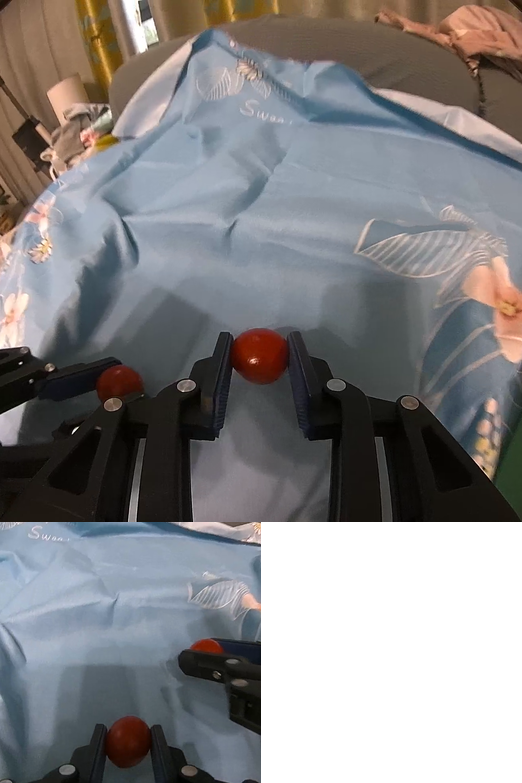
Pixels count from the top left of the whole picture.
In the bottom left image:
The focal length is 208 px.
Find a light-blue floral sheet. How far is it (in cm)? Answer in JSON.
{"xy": [96, 600], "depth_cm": 17.6}
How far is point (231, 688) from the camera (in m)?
0.08
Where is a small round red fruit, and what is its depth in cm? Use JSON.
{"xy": [128, 742], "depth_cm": 10.4}
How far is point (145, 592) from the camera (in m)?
0.19
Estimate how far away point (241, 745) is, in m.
0.15
